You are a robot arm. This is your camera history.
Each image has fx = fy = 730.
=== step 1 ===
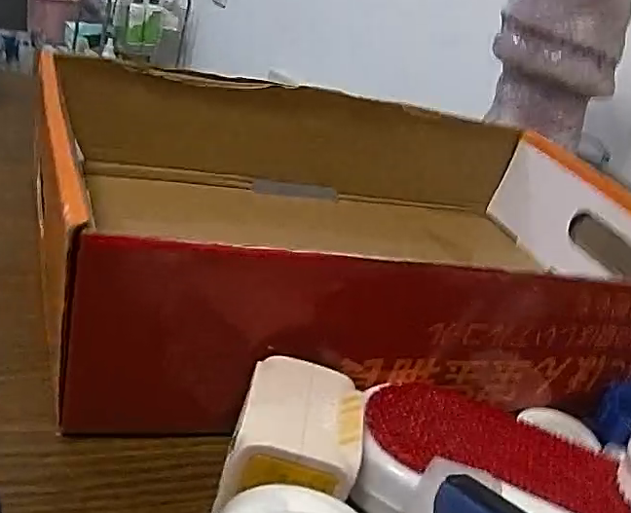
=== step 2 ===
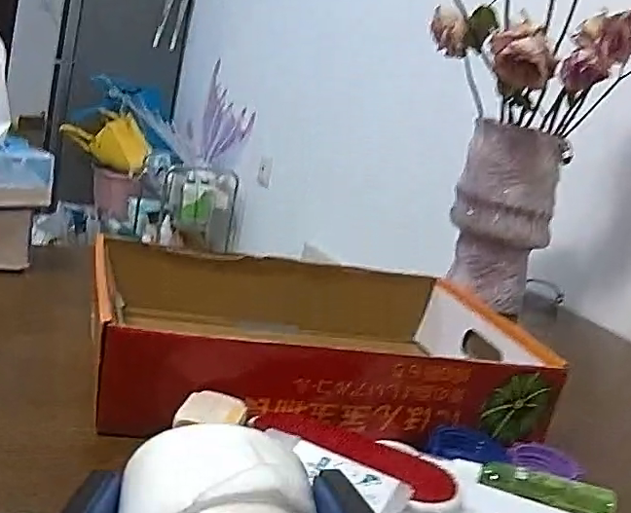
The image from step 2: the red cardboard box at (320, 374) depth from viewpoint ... 17 in
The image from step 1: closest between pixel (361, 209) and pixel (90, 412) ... Pixel (90, 412)
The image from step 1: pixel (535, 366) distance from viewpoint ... 11 in
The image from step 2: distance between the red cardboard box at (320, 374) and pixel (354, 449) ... 2 in
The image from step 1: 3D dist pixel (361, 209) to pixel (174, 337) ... 11 in
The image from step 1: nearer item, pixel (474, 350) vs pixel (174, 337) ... Pixel (174, 337)
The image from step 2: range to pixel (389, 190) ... 63 in
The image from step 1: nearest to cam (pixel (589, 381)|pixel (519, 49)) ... Pixel (589, 381)
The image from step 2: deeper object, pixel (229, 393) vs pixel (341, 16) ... Pixel (341, 16)
